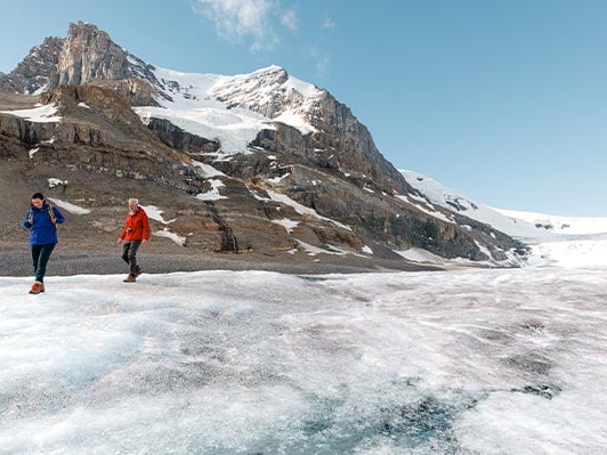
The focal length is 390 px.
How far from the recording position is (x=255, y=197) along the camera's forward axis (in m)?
59.5

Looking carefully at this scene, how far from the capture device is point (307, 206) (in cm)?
7288

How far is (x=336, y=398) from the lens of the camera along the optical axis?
427 cm

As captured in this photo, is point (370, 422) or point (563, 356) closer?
point (370, 422)

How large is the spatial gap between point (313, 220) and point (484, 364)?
178 feet

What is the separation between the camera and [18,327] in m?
5.73

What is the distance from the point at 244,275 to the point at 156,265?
35.6 ft

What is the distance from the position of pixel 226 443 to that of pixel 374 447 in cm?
125

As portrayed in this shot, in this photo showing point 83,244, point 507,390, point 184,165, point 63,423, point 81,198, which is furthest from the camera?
point 184,165

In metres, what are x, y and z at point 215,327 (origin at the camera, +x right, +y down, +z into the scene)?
(-1.55, 1.76, 6.85)

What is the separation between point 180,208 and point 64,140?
18.7 meters

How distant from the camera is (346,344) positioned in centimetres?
629

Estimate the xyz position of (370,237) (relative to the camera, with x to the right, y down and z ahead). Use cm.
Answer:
(1286, 200, 7537)

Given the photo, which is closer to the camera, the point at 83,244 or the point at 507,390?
the point at 507,390

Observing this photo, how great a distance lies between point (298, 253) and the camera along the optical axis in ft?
145

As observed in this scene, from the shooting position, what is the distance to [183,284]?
1119 cm

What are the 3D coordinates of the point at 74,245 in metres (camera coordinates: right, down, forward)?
(-17.56, 1.41, 30.01)

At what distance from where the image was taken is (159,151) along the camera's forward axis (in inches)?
2356

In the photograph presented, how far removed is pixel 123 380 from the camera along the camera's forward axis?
4.29 metres

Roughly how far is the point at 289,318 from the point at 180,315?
214 cm

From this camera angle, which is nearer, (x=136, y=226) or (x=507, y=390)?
(x=507, y=390)

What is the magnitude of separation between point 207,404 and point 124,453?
1.02 meters

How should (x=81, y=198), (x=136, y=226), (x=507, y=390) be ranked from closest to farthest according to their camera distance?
(x=507, y=390), (x=136, y=226), (x=81, y=198)
